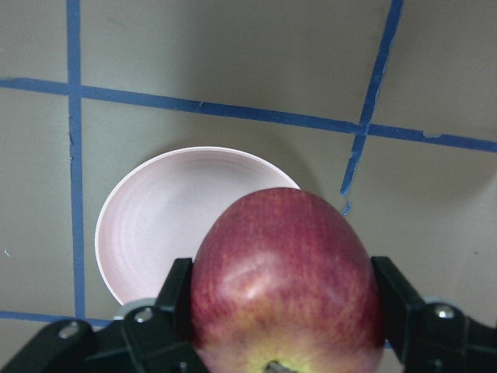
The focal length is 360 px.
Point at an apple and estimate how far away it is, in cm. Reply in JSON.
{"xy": [285, 298], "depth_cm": 11.3}
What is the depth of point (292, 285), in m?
0.114
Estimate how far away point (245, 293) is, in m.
0.115
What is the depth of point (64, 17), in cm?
26.9
